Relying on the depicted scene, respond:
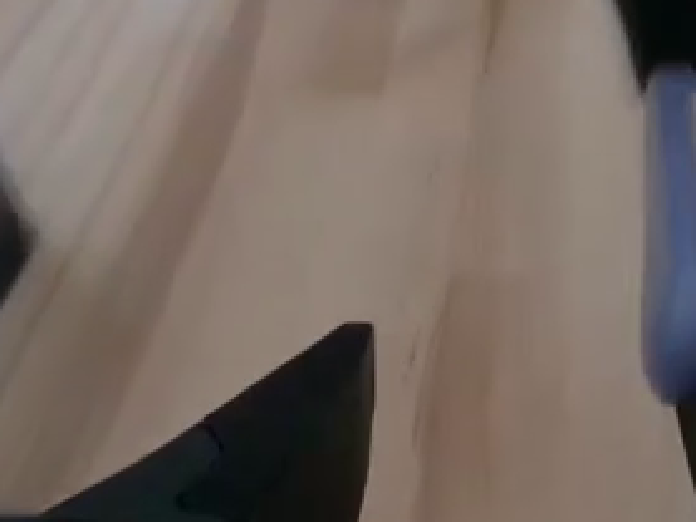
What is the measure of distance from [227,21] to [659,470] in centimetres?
32.0

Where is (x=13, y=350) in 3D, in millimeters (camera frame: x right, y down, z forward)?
(-126, 34, 334)

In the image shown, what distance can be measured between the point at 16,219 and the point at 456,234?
181 mm

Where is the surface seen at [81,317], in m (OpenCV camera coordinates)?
(-0.103, 0.022, 0.338)

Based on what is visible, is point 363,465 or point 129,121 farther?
point 129,121

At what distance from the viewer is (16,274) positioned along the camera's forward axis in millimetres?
358

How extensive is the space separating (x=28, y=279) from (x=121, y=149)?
77 millimetres

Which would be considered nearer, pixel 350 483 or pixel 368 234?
pixel 350 483

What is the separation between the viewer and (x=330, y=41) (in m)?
0.419

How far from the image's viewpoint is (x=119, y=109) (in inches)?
16.31

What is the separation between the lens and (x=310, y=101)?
15.48 inches

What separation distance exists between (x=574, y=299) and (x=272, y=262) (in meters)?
0.121

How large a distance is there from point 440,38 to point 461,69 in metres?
0.026

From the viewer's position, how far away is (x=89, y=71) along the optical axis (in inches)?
17.24

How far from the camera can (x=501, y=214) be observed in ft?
1.078

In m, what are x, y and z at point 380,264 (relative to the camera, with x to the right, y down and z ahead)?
(0.014, 0.001, 0.325)

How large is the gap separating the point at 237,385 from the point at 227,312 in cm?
3.3

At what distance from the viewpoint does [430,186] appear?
1.134ft

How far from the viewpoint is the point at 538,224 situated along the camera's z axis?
1.057 feet

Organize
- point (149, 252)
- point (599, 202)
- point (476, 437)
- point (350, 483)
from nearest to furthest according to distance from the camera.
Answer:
point (350, 483) < point (476, 437) < point (599, 202) < point (149, 252)

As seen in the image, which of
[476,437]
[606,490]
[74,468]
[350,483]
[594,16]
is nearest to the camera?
[350,483]

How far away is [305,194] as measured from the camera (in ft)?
1.168
